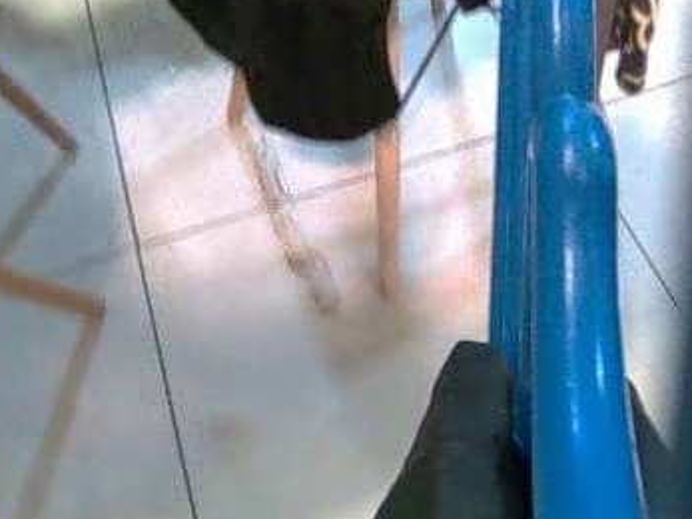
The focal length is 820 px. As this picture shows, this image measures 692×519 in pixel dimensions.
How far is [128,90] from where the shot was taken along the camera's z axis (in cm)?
121.5

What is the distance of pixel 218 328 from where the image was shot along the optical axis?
0.974 metres

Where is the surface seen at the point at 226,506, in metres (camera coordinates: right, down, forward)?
(-0.122, 0.256, 0.867)

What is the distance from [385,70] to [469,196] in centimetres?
32.9

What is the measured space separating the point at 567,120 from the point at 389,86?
25.34 inches

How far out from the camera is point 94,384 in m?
0.975

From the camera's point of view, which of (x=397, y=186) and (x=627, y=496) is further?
(x=397, y=186)

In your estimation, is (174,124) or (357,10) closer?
(357,10)

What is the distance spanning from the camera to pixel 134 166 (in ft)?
3.727

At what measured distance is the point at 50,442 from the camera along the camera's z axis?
0.945m

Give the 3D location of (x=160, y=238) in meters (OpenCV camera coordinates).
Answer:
(-0.231, -0.026, 1.060)

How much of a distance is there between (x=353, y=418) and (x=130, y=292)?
0.336 metres

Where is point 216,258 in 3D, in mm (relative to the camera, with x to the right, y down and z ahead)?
(-158, -1, 1026)

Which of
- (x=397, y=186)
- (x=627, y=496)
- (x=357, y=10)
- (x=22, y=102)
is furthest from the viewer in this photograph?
(x=22, y=102)

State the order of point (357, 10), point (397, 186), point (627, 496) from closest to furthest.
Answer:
point (627, 496) < point (357, 10) < point (397, 186)

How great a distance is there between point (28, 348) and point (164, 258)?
18.3 cm

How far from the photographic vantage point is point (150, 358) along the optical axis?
3.216 feet

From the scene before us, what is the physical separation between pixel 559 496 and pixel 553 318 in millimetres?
16

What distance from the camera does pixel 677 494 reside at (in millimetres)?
72

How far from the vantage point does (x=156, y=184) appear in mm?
1114

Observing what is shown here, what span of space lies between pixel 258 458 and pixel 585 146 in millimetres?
843

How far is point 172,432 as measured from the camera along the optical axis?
0.928 m

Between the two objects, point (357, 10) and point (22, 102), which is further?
point (22, 102)
